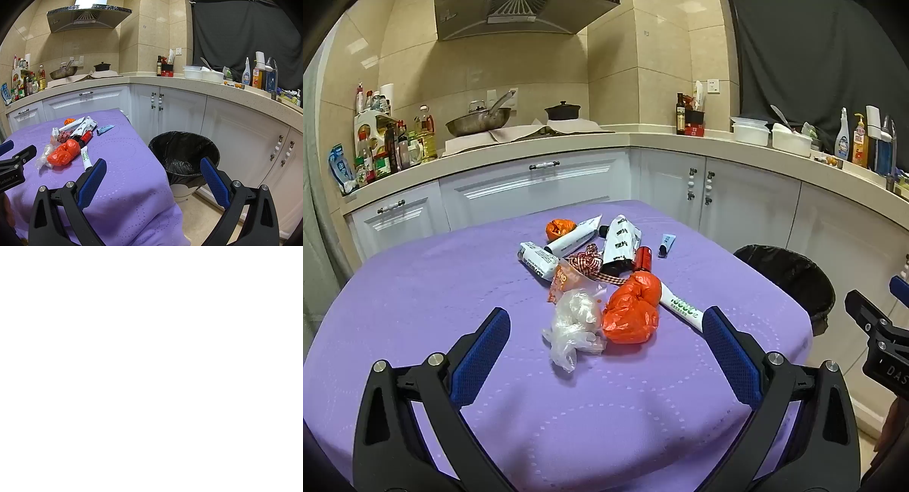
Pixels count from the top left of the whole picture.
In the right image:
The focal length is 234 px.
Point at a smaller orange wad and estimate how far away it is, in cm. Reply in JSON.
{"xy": [559, 228], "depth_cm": 39.0}
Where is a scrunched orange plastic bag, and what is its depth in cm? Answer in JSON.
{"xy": [633, 310], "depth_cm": 20.2}
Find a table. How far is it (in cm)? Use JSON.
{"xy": [417, 303], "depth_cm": 25.0}
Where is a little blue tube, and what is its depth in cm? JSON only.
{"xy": [667, 244], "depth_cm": 35.7}
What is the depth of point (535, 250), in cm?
33.3
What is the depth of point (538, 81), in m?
1.113
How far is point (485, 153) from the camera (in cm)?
66.8
